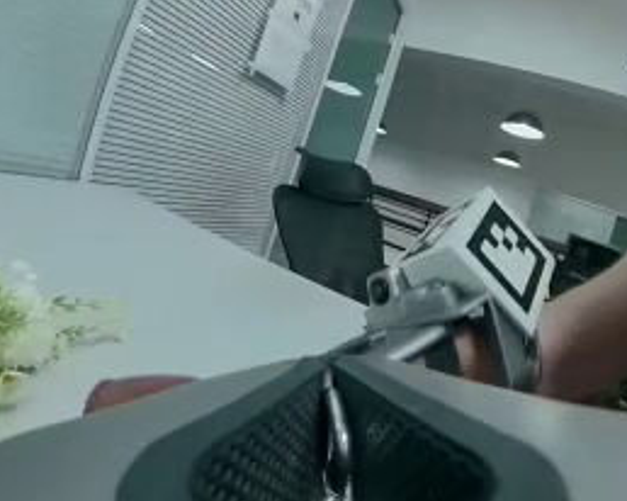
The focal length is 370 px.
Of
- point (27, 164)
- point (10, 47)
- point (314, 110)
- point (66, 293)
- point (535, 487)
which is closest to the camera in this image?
point (535, 487)

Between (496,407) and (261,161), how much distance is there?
1.60 m

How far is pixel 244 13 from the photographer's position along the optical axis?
112.9 centimetres

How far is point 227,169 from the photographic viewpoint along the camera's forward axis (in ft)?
4.63

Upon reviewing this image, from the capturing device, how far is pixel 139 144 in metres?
1.01

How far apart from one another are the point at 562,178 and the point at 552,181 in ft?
0.31

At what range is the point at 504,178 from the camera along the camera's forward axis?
3.18 meters

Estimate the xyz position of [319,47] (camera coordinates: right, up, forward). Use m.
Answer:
(0.025, 0.993, 1.620)

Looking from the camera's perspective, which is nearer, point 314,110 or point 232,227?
point 232,227

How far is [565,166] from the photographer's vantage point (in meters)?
2.94

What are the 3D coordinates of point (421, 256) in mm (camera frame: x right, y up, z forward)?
(61, -4, 203)

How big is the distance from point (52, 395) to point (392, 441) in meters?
0.28

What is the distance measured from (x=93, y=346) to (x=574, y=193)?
3.74m

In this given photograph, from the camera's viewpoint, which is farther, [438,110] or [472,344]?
[438,110]

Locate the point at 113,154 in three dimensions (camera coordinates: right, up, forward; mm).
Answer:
(-572, 256, 945)

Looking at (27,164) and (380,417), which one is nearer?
(380,417)

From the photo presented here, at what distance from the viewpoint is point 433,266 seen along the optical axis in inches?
7.74

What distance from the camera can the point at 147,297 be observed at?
0.45m

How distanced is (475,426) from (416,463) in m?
0.02

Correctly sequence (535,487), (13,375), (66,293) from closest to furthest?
1. (535,487)
2. (13,375)
3. (66,293)

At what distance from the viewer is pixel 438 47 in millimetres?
2543

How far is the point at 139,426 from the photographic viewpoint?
2.76 inches

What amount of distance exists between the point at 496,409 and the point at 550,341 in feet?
0.56
